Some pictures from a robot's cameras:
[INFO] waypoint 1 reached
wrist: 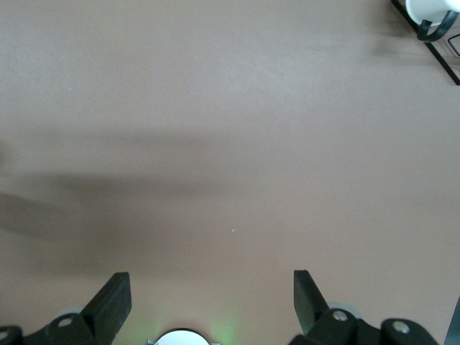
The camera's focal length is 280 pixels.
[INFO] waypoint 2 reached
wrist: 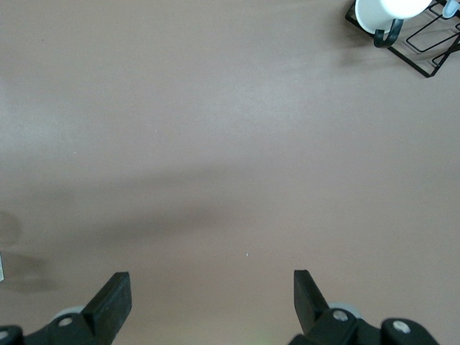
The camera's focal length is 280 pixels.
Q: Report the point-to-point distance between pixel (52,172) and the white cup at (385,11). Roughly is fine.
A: Roughly 70 cm
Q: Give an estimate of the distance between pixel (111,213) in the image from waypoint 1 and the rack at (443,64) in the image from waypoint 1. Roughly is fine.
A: Roughly 74 cm
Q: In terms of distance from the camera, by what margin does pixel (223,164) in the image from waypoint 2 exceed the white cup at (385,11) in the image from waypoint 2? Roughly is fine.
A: Roughly 17 cm
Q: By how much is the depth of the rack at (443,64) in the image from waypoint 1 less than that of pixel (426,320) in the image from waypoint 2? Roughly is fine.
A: 14 cm
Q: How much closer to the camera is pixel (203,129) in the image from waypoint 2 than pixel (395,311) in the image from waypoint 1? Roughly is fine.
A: 10 cm
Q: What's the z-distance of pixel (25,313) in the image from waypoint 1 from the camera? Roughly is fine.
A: Roughly 67 cm
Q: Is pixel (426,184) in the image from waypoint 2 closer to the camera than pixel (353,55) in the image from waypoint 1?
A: No
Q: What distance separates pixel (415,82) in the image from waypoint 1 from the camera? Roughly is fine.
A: Roughly 55 cm
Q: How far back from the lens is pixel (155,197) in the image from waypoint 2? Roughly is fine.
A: Roughly 61 cm
